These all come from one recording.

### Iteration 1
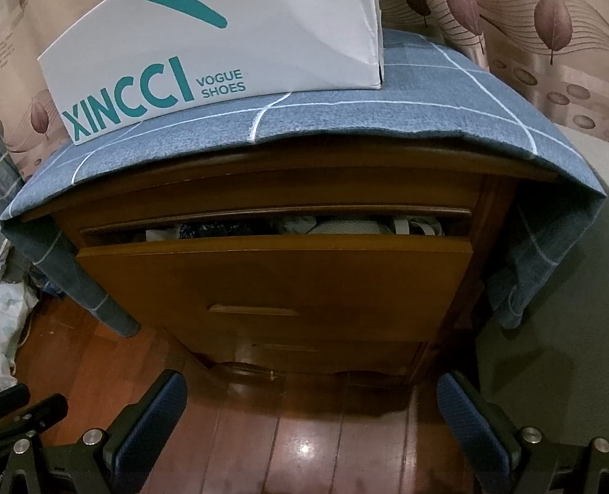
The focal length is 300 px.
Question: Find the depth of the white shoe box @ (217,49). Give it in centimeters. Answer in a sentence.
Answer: I'd say 15cm.


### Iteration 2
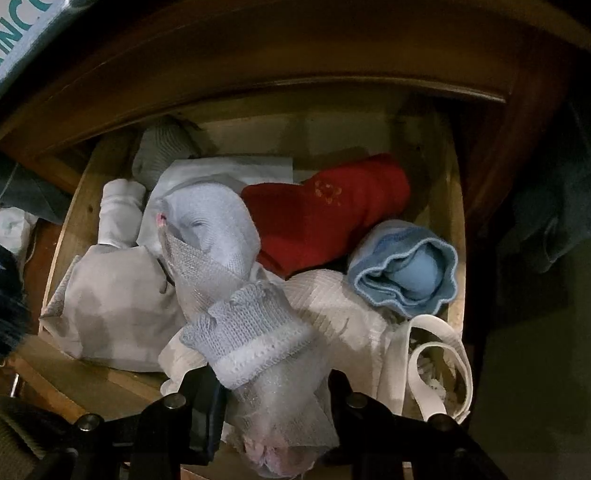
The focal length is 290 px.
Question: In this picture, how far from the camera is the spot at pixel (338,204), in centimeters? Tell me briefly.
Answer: Estimated at 19cm.


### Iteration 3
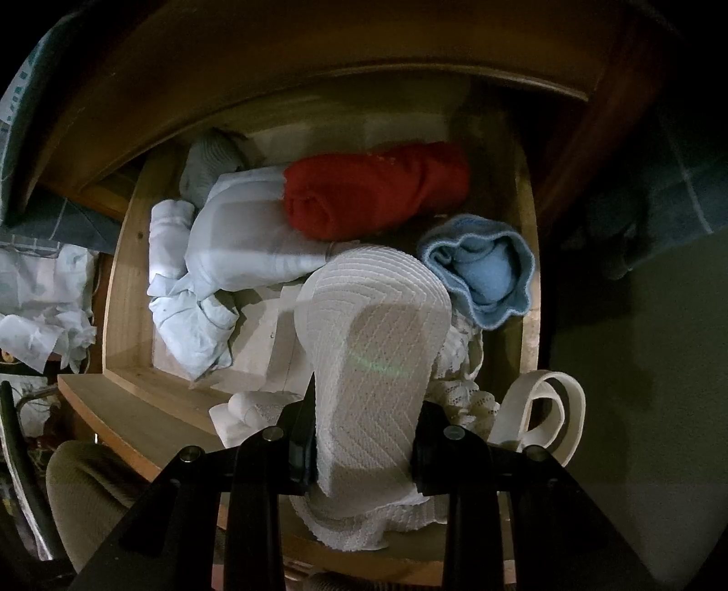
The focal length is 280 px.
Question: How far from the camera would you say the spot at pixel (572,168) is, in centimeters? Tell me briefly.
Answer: Approximately 11cm.


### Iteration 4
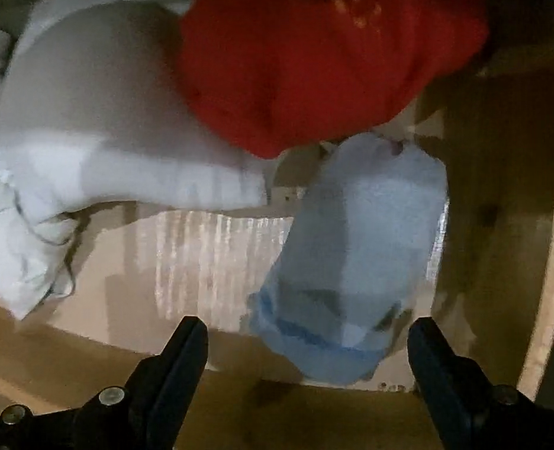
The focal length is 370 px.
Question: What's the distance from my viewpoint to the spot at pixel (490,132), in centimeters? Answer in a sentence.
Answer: It's about 14cm away.

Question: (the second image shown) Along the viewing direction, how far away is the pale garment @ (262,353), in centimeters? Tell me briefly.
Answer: About 8cm from the camera.

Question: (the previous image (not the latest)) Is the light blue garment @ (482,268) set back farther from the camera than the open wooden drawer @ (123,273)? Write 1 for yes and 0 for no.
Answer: 0


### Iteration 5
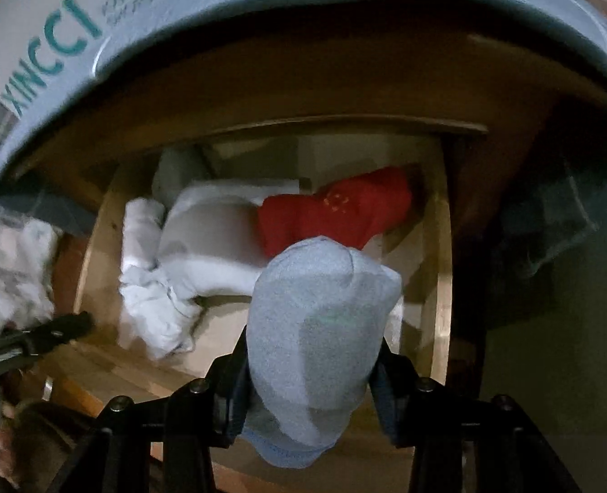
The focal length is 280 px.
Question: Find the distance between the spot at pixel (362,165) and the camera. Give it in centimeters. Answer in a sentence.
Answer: It's 29cm away.

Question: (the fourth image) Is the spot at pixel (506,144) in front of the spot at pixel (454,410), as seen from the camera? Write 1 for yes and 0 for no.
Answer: 0

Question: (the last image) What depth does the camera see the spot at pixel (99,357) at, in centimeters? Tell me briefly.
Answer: Estimated at 22cm.

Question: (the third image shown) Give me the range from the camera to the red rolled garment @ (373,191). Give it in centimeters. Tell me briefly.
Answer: Looks like 15cm.

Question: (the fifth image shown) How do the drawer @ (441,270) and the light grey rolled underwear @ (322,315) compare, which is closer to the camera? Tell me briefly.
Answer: The light grey rolled underwear.

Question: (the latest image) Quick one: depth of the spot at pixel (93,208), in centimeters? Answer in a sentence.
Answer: The spot at pixel (93,208) sits about 30cm away.

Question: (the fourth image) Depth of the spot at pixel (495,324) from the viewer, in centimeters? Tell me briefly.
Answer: 12cm from the camera.

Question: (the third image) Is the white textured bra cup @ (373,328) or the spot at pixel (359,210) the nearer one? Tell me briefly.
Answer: Should be the white textured bra cup @ (373,328).

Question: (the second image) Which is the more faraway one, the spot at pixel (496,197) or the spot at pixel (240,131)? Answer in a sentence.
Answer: The farther one is the spot at pixel (240,131).

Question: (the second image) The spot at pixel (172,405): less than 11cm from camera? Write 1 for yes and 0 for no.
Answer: 1

